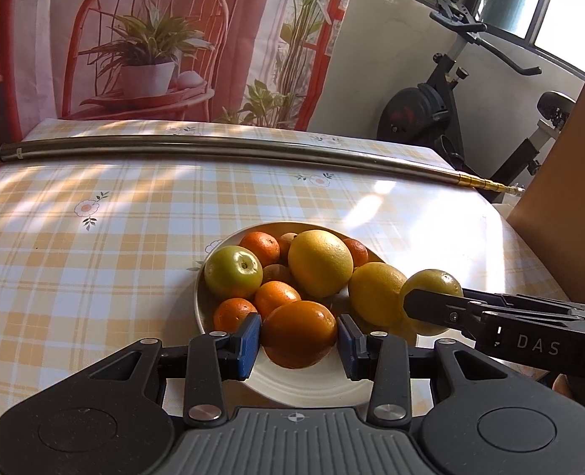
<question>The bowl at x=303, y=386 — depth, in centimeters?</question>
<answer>About 22.0 cm from the camera.</answer>
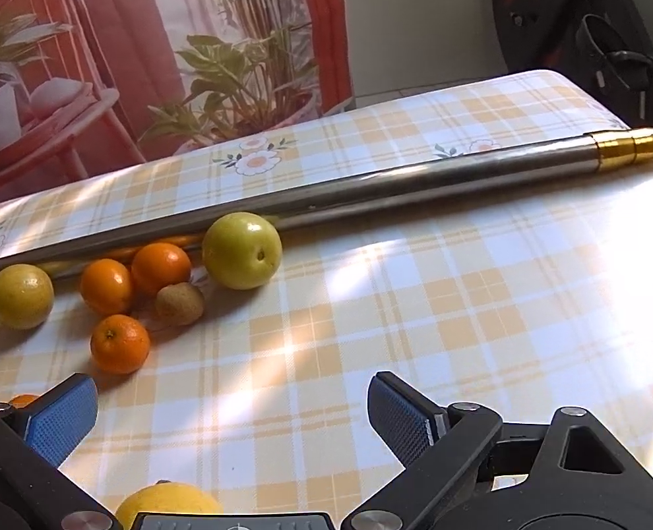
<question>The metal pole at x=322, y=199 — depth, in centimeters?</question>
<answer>About 32.3 cm from the camera.</answer>
